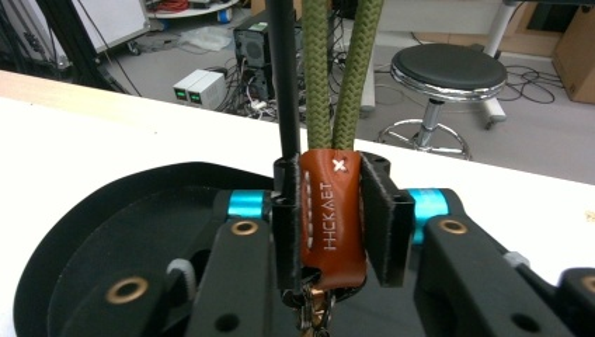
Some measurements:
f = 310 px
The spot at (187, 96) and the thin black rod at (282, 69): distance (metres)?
Estimated: 1.459 metres.
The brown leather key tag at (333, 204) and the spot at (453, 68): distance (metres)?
Estimated: 0.918 metres.
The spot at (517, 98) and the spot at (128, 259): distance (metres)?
Estimated: 1.854 metres.
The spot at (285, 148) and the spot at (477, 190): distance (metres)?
Estimated: 0.204 metres.
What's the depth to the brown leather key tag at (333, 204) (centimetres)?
8.8 centimetres, roughly.
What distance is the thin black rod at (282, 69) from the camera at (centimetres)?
It's about 14.8 centimetres away.
